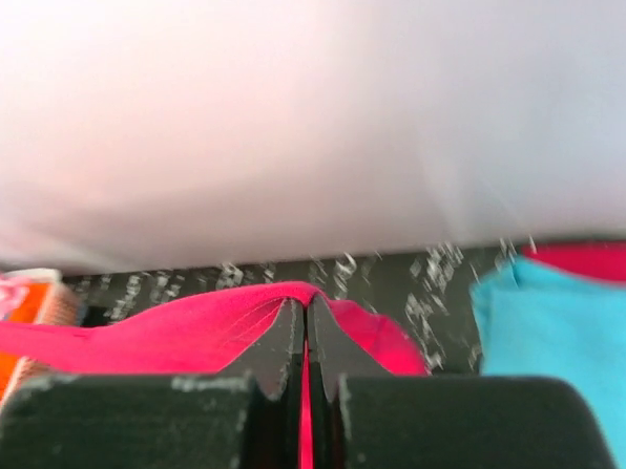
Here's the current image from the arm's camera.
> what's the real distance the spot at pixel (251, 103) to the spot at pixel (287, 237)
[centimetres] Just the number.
26.7
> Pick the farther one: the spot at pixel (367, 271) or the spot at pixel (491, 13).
spot at pixel (367, 271)
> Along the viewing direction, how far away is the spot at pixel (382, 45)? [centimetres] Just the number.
29.1
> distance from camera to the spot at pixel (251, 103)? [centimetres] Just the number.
35.8
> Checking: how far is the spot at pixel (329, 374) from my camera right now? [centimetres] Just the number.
7.6
